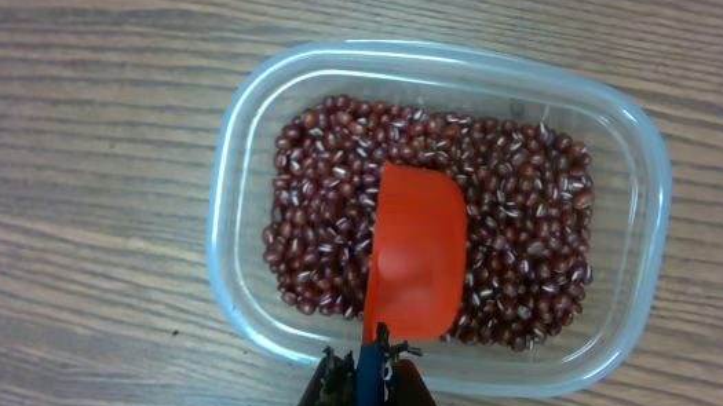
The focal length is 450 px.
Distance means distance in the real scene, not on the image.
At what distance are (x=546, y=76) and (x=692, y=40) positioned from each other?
0.128m

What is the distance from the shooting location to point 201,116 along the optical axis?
23.0 cm

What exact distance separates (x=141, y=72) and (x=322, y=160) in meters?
0.118

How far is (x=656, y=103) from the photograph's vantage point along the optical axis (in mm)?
217

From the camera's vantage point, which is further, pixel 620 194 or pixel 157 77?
pixel 157 77

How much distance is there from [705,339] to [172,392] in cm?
28.2

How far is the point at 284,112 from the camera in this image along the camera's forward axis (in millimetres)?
175

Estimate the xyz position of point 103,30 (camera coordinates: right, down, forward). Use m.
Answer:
(-0.128, -0.086, 0.231)

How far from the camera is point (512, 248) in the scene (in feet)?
0.577

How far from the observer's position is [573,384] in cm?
15.2

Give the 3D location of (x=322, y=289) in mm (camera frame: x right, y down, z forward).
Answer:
(-15, 35, 179)

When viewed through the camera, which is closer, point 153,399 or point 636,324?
point 636,324

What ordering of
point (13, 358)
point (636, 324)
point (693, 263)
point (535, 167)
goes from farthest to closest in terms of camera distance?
1. point (13, 358)
2. point (693, 263)
3. point (535, 167)
4. point (636, 324)

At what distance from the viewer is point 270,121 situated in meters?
0.171

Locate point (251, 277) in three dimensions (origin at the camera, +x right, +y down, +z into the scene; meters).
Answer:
(-0.042, 0.028, 0.171)

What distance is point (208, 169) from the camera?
231 mm

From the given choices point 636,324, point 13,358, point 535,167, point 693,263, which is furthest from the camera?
point 13,358

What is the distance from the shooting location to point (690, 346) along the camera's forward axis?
8.71 inches

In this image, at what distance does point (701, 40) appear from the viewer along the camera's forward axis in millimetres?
215

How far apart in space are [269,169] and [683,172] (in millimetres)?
203

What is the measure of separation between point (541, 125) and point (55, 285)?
0.252 meters

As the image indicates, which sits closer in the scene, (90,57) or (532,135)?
(532,135)

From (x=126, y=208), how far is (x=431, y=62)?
174 mm
